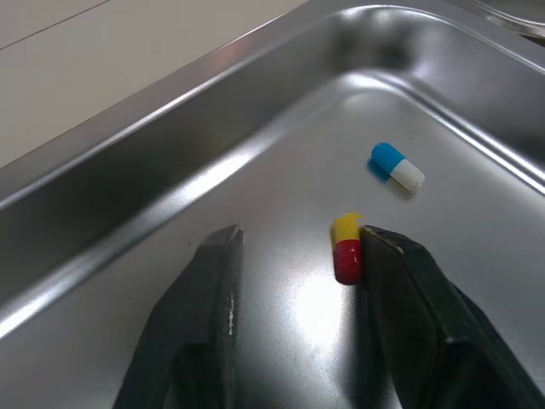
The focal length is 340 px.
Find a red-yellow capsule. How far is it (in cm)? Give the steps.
Location: (349, 267)
Edge pixels: (348, 214), (348, 284)
Apparent size = 284 - 214 = 70 px
Physical size: about 2.1 cm
Distance = focal length * physical size / apparent size = 340 * 2.1 / 70 = 10.2 cm
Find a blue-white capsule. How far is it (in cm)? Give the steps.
Location: (387, 157)
Edge pixels: (375, 147), (420, 185)
Apparent size = sqrt((420 - 375)^2 + (185 - 147)^2) = 59 px
Physical size: about 1.9 cm
Distance = focal length * physical size / apparent size = 340 * 1.9 / 59 = 10.9 cm
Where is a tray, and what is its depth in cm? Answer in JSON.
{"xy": [256, 136], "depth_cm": 12.6}
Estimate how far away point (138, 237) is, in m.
0.107
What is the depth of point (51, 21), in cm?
16.5
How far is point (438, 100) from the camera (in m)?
0.125
